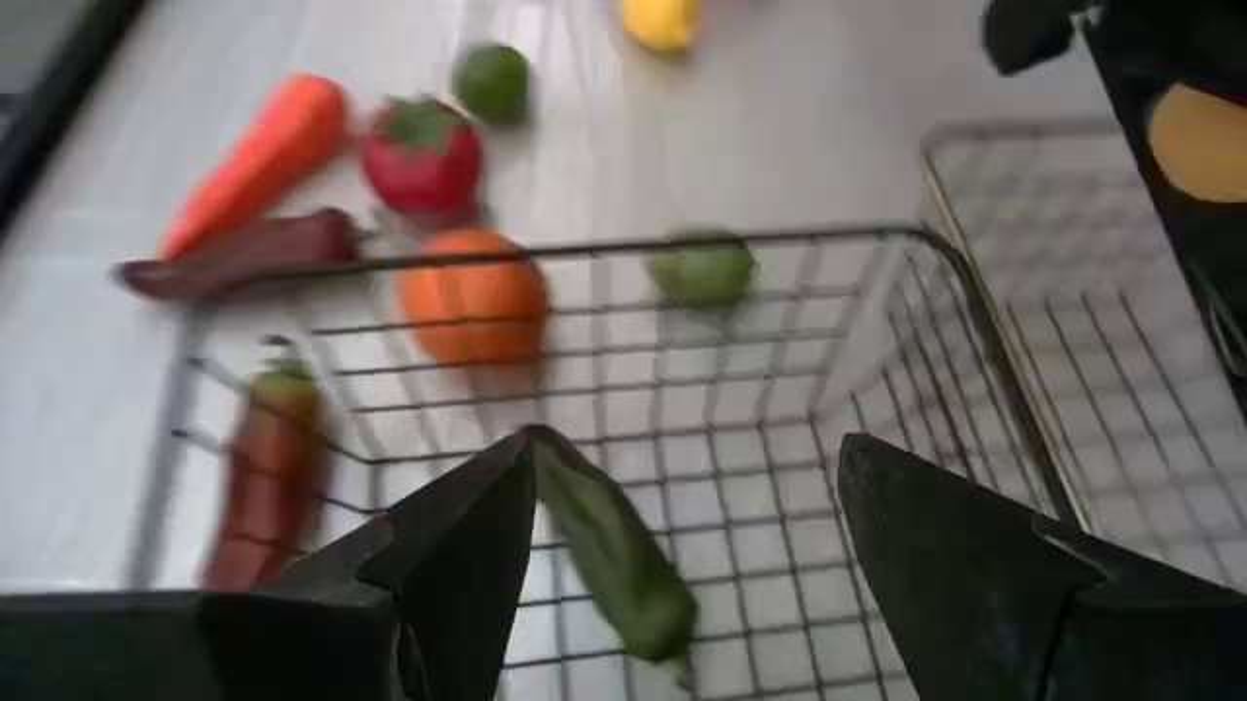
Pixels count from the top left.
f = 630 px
Would you mind estimating how wide the red tomato is?
Answer: Just about 6.3 centimeters.
Q: distance between the red tomato located at (421, 156) and the carrot located at (293, 143)?
Answer: The distance is about 10.1 centimeters.
i need the depth for the carrot
Answer: 37.3 centimeters or so.
